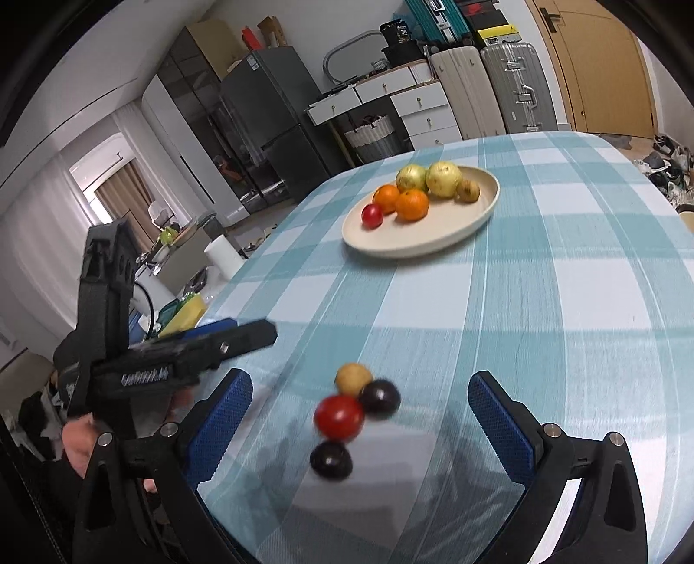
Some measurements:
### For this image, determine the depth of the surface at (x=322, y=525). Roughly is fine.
It's 13 cm away.

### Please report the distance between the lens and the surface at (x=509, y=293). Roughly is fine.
Looks like 20 cm.

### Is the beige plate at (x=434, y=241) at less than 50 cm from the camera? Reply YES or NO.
YES

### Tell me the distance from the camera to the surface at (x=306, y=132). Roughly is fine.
About 192 cm from the camera.

